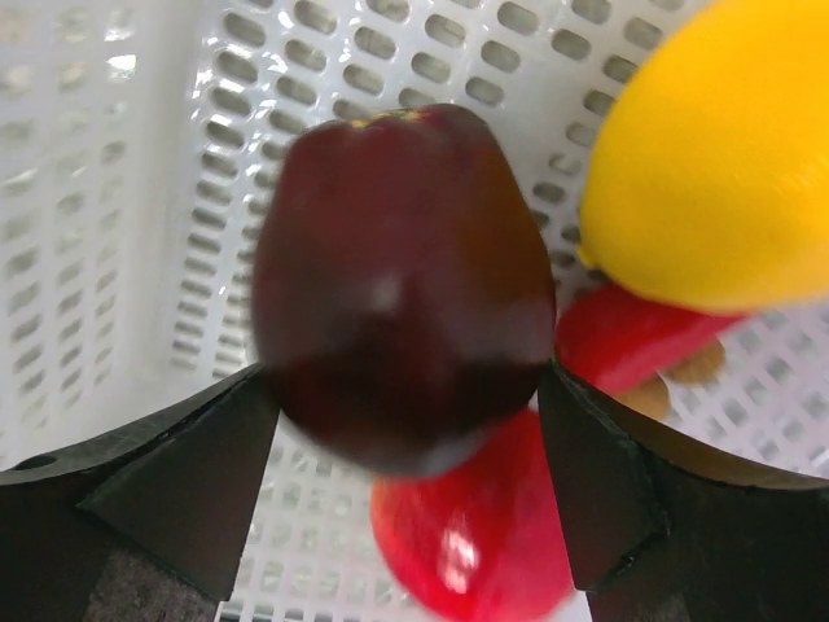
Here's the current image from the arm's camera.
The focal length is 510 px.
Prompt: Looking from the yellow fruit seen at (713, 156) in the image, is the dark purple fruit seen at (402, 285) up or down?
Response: down

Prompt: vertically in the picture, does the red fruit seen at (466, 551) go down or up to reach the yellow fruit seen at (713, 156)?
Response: up

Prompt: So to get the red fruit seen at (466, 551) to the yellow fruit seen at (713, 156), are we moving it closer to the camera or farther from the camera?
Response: closer

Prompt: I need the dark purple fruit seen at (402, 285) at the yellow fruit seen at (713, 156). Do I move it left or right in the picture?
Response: right

